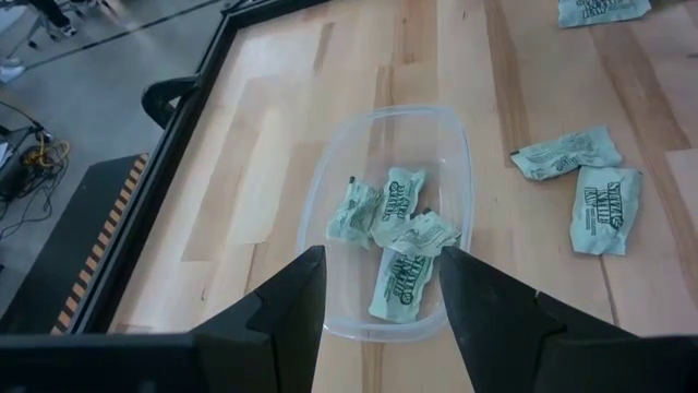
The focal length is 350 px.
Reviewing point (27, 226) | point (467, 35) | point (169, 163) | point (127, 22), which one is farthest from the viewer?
point (127, 22)

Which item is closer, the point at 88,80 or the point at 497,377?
the point at 497,377

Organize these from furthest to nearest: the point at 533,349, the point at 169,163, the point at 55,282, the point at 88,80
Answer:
1. the point at 88,80
2. the point at 55,282
3. the point at 169,163
4. the point at 533,349

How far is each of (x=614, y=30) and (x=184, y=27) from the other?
10.020ft

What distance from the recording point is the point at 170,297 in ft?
0.938

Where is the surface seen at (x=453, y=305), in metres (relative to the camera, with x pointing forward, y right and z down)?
(0.094, 0.027, 0.028)

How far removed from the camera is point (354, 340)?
0.217 metres

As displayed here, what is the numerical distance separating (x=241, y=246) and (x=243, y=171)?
0.079m

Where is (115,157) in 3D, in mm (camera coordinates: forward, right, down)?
(2075, -1404, -250)

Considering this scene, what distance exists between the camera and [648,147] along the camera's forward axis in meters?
0.211

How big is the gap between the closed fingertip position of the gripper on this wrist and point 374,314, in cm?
11.4

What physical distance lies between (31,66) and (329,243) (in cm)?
471.3

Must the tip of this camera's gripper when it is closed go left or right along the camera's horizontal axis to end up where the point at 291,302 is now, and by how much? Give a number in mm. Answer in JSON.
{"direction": "left", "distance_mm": 22}

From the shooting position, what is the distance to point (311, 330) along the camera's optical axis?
0.083 metres

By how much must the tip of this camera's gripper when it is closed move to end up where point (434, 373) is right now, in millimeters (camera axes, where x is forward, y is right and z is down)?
(82, 35, 76)

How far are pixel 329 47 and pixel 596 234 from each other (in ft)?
1.022

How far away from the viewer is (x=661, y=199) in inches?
7.67

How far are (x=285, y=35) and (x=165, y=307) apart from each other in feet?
1.092

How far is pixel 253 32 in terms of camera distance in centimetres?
46.7

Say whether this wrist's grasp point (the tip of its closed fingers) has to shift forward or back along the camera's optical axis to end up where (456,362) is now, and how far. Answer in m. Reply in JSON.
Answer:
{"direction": "forward", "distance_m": 0.081}

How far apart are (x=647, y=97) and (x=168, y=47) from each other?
303.2 cm

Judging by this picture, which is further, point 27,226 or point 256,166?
point 27,226

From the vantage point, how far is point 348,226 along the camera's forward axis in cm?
23.2

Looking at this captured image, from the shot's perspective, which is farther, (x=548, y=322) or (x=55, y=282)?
(x=55, y=282)

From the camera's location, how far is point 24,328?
1597 mm

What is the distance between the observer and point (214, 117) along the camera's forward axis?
0.397m

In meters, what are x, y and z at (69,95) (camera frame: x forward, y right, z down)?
(2.806, -2.271, -0.838)
